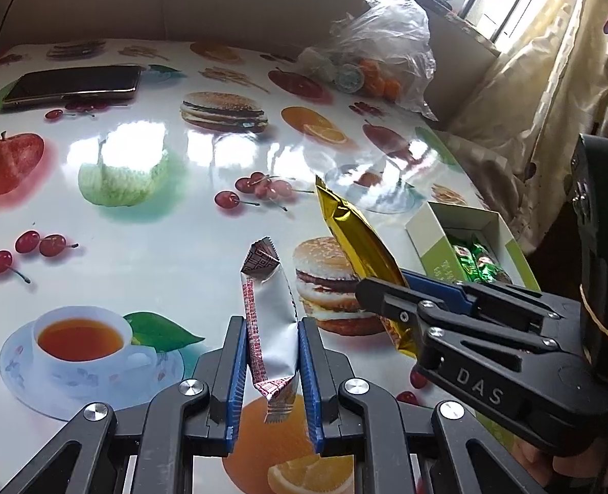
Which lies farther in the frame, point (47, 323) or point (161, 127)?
point (161, 127)

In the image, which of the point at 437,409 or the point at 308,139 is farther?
the point at 308,139

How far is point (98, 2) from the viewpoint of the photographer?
0.963 feet

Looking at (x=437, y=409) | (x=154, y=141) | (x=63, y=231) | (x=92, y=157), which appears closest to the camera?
(x=437, y=409)

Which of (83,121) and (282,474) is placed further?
(83,121)

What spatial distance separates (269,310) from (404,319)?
0.226 feet

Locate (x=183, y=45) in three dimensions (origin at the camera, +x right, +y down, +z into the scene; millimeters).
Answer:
(-174, -307, 378)

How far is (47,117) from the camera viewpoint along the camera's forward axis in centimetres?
20.7

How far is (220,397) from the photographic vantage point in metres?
0.074

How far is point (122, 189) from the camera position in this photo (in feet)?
0.651

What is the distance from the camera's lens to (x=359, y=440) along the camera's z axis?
67 millimetres

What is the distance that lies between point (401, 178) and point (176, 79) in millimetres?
288

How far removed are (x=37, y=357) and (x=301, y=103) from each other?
0.379 metres

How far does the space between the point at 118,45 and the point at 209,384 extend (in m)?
0.477

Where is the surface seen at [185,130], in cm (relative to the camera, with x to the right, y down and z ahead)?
(-10.7, -10.8, 26.0)

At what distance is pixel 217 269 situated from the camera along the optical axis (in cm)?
19.3

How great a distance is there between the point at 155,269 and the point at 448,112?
2.566ft

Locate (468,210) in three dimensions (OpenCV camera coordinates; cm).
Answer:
(17.6, -3.8, 30.2)

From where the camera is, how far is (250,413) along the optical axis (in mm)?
150

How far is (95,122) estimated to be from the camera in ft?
0.739

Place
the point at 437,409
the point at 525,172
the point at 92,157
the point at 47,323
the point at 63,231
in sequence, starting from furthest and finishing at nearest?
the point at 525,172, the point at 92,157, the point at 63,231, the point at 47,323, the point at 437,409

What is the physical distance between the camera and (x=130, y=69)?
0.279 m

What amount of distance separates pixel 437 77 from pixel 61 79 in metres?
0.725
